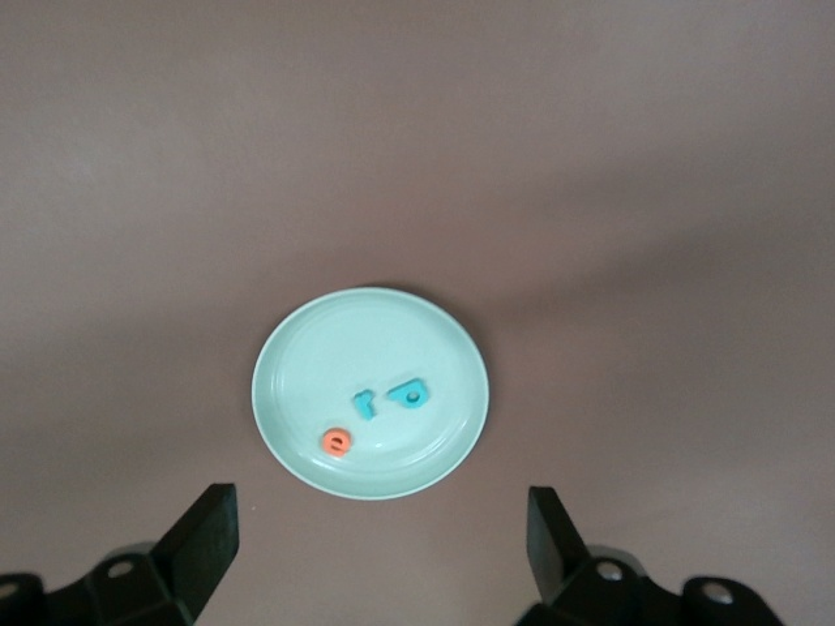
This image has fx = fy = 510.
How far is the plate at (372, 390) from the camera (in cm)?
42.8
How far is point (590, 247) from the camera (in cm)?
41.4
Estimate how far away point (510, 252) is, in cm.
41.3
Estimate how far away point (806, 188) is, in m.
0.41
